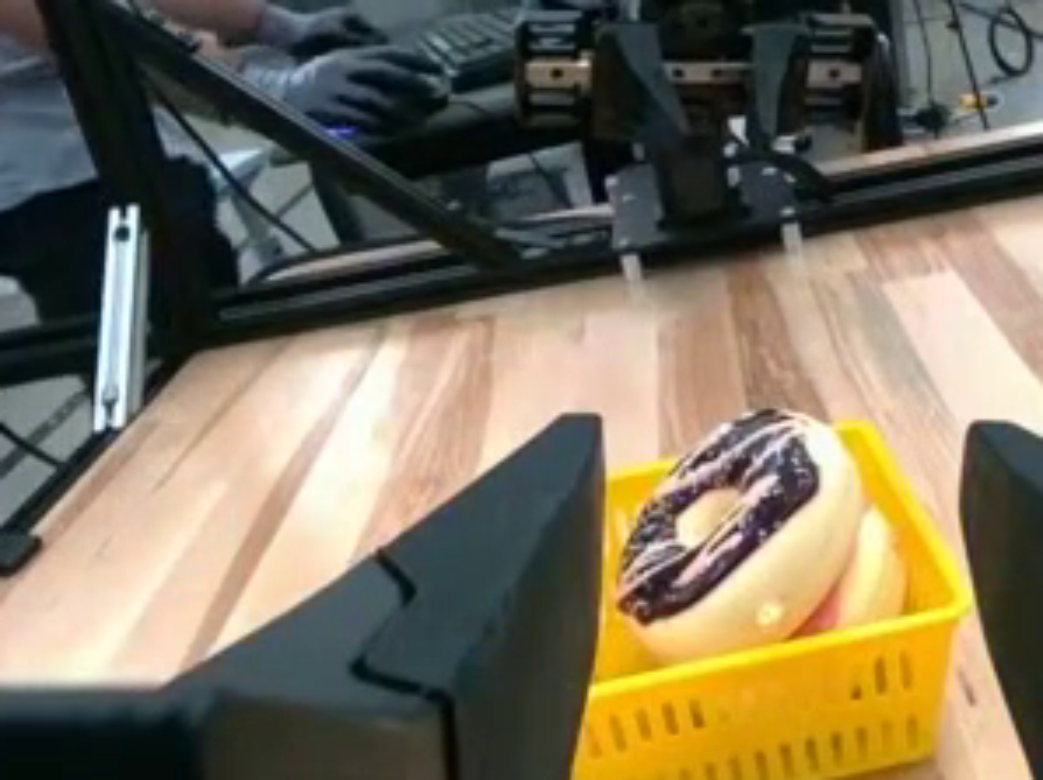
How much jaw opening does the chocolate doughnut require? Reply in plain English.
The span of the chocolate doughnut from edge to edge is 7.6 cm.
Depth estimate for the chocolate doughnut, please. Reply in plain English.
The chocolate doughnut lies at roughly 30.5 cm from the camera.
